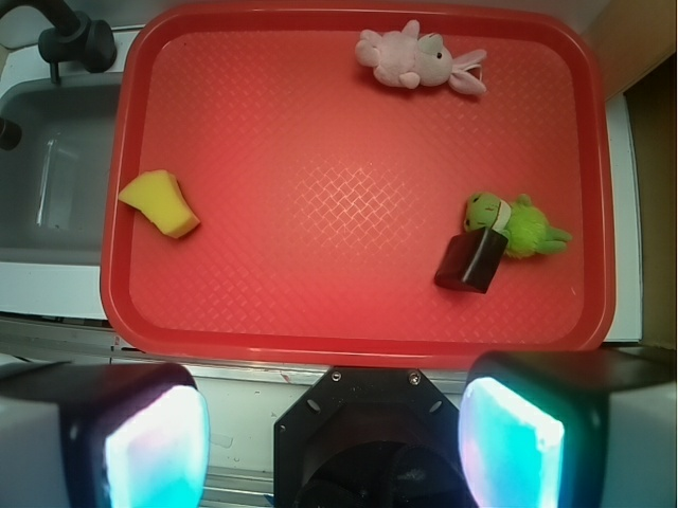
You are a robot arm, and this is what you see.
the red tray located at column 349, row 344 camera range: 11.2 in
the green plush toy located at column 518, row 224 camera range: 10.1 in
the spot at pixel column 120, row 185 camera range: 11.6 in
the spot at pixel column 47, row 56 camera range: 11.7 in
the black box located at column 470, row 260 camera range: 9.4 in
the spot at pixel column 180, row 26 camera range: 12.3 in
